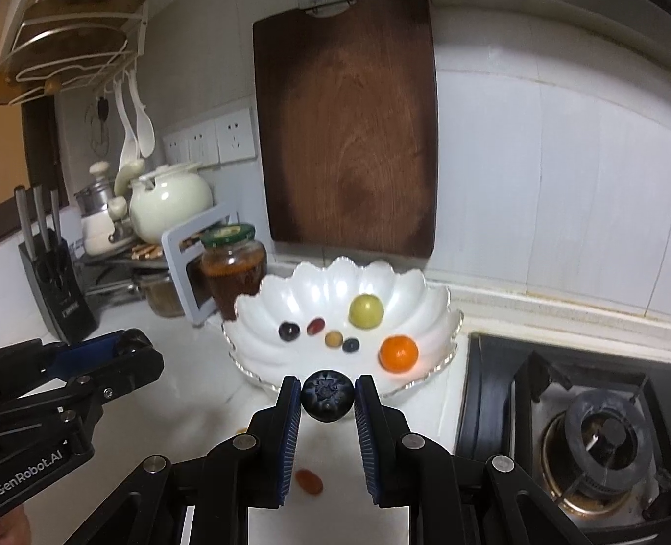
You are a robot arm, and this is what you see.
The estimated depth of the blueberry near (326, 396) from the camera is 10.8 centimeters.
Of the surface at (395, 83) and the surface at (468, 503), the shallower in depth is the surface at (468, 503).
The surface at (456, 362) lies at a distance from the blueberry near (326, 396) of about 29.4 centimeters.
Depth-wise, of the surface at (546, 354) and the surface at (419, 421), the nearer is the surface at (419, 421).
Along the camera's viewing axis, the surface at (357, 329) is 41.5 centimeters out.
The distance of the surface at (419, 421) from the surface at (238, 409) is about 19.9 centimeters.
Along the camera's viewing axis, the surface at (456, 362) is 34.8 centimeters out.
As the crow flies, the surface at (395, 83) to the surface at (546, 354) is 40.6 centimeters.
